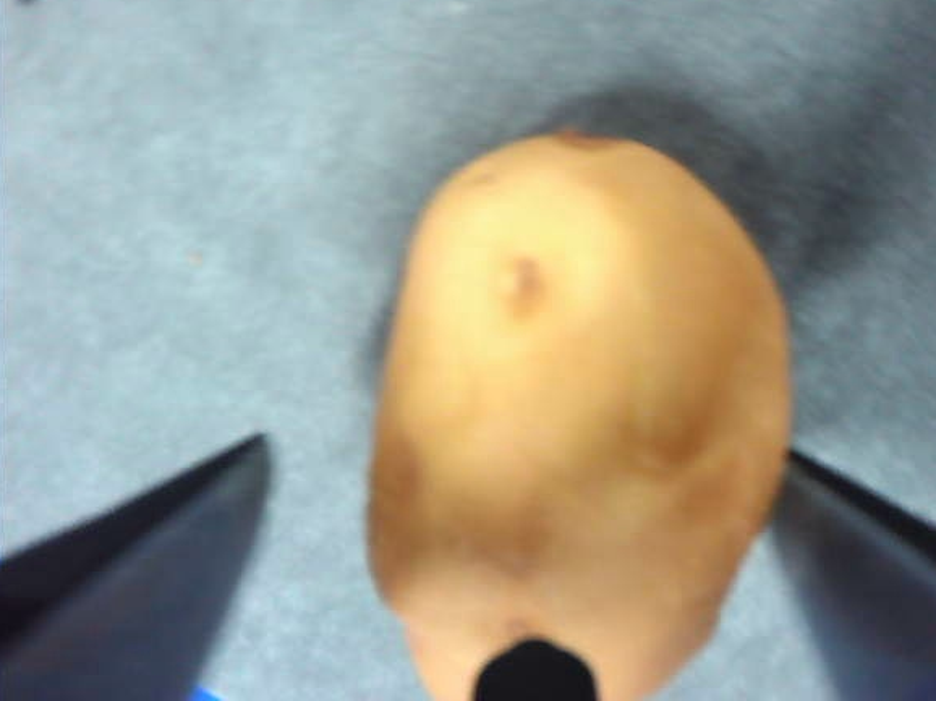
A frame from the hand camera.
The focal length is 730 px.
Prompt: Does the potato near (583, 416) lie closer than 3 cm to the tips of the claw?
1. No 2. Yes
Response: 1

